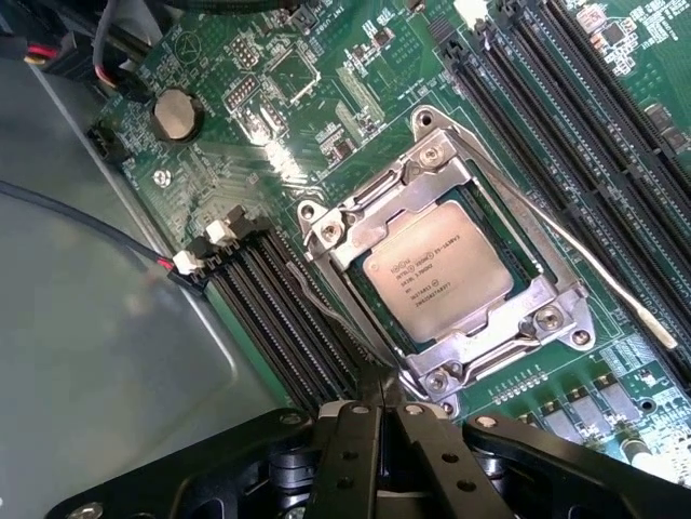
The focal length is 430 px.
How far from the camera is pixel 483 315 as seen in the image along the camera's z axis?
0.150 metres

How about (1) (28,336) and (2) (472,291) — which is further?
(2) (472,291)

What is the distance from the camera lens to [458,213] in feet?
0.481

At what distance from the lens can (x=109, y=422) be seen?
0.413ft

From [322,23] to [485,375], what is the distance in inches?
5.65

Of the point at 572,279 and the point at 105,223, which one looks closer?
the point at 572,279

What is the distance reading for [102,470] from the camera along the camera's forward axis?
0.117 m

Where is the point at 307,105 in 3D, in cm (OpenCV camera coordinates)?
(-1.5, -6.1, 16.3)

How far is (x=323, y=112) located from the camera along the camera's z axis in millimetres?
162

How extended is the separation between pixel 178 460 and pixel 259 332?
101 mm

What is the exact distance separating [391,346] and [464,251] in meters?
0.047

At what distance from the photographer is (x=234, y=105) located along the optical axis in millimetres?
172

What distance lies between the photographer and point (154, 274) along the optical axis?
0.177 m

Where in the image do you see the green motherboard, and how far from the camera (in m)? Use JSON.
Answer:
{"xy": [231, 172], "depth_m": 0.177}

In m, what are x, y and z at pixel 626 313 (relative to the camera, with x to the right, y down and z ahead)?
(0.095, 0.016, 0.142)

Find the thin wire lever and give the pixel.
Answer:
(656, 321)

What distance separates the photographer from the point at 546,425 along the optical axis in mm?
154

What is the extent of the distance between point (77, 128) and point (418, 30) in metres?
0.151

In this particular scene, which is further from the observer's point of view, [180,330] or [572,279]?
[180,330]

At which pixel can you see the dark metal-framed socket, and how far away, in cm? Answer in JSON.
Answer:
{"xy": [343, 240], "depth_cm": 16.3}
